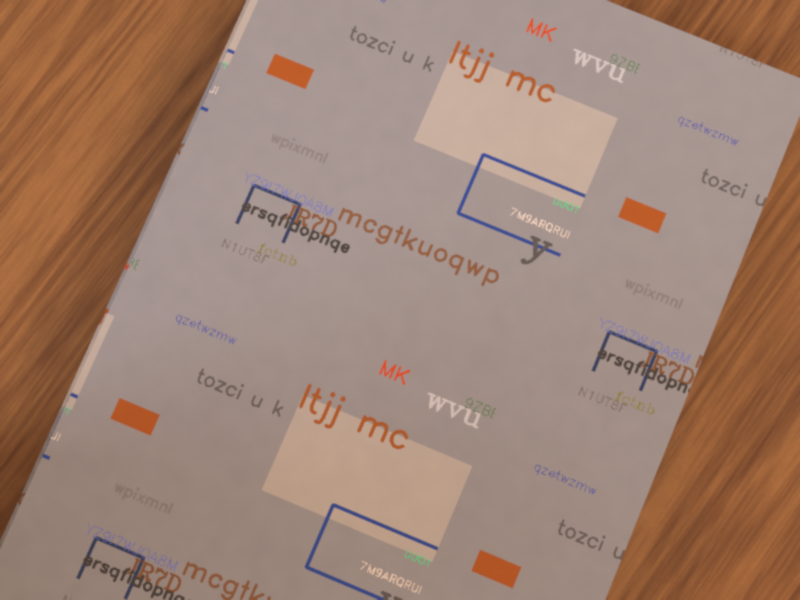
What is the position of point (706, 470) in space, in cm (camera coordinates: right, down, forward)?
(7.5, 4.2, 59.4)

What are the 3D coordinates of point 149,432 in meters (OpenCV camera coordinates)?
(-0.059, 0.031, 0.573)

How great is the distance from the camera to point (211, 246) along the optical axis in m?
0.583

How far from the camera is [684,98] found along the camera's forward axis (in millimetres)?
591

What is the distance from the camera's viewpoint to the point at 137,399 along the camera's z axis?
57.5 cm

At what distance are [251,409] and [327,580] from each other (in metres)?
0.044

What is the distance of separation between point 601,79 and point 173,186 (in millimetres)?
107

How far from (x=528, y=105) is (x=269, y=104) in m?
0.063

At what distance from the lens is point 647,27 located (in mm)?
595

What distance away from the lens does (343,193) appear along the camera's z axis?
0.586m

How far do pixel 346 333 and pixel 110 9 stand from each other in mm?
109

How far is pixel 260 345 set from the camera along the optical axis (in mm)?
578

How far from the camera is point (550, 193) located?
0.586 meters

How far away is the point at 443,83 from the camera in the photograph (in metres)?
0.592

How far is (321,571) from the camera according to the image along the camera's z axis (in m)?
0.567

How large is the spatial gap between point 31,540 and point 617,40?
0.610 feet

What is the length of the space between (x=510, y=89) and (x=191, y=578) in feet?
0.463

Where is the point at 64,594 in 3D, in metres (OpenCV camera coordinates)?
(-0.078, 0.069, 0.565)
